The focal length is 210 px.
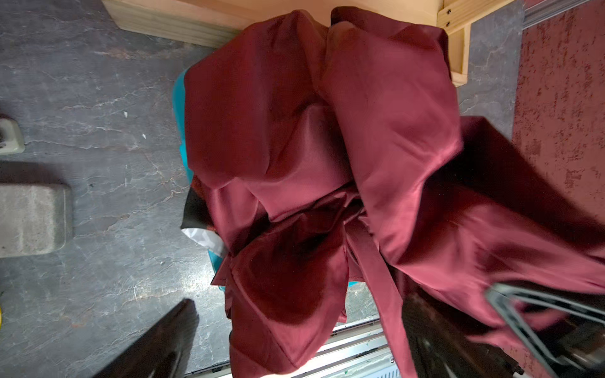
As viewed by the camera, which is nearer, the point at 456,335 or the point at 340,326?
the point at 456,335

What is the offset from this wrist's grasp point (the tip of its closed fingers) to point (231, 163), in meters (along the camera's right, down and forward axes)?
(-0.047, -0.066, 0.051)

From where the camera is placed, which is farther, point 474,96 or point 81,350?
point 474,96

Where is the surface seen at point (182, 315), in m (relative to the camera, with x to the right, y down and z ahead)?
(-0.047, 0.048, 0.084)

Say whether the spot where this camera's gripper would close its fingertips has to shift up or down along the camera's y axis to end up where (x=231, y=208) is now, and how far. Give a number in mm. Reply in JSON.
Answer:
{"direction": "up", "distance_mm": 35}

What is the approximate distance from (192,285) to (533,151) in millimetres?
874

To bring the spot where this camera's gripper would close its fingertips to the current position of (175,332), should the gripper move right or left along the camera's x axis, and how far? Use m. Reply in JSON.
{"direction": "left", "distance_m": 0.047}

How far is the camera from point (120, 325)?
0.270 meters

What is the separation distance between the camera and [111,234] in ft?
0.852

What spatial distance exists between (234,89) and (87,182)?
22.7 centimetres

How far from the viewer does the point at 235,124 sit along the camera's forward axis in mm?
151

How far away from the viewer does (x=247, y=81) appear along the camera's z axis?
156 mm

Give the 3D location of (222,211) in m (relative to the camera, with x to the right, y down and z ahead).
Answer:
(-0.061, 0.017, 0.167)

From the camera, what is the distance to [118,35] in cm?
24.8

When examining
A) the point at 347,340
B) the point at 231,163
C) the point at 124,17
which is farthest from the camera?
the point at 347,340

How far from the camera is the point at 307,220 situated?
15.9 centimetres

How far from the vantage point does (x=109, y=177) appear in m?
0.255

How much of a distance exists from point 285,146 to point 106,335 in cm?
33.1

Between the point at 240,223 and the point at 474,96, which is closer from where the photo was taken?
the point at 240,223

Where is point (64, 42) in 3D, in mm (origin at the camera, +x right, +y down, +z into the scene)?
(-257, -148, 231)

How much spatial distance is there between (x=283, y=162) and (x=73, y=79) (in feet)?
0.910

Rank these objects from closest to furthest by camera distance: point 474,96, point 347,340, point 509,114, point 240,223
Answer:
point 240,223 < point 347,340 < point 474,96 < point 509,114

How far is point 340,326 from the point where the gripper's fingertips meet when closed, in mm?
403

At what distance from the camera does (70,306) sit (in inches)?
9.84

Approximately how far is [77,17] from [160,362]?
0.344 metres

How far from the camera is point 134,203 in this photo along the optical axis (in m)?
0.266

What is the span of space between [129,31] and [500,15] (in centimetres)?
78.4
